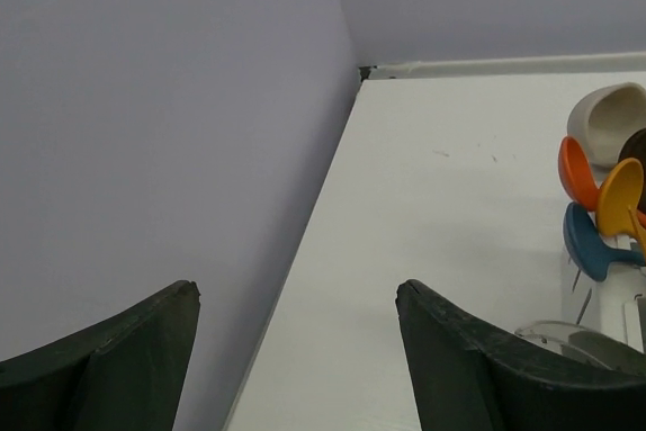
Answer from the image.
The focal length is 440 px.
1. Is the brown spoon at pixel (x=645, y=145) right of the gripper or left of it?
right
2. Give me the depth of the brown spoon at pixel (x=645, y=145). In centimeters, please. Just the number.
24.3
